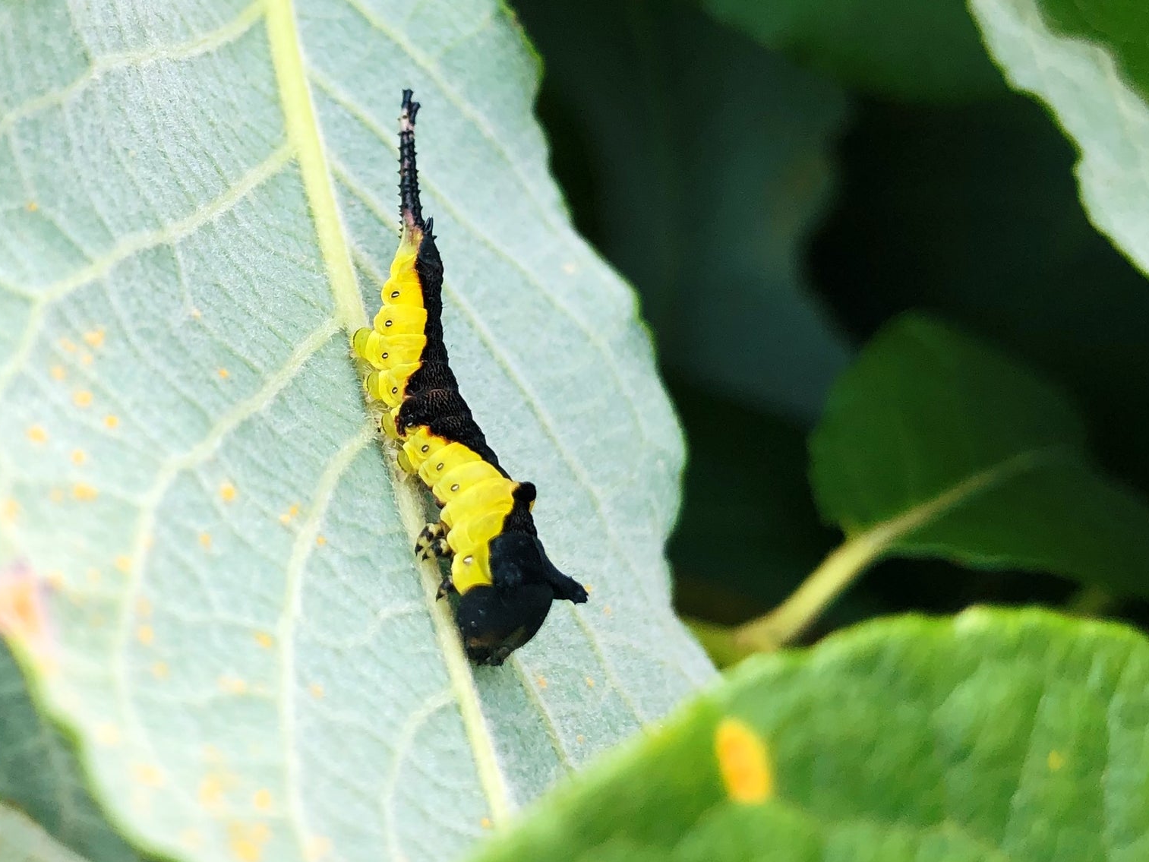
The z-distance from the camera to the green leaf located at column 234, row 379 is 6.2 centimetres.
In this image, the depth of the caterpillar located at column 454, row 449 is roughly 6.8 centimetres.
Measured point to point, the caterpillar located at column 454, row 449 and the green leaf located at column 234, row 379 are 0.9 centimetres apart.
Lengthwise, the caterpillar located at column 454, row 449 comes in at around 1.8 centimetres.
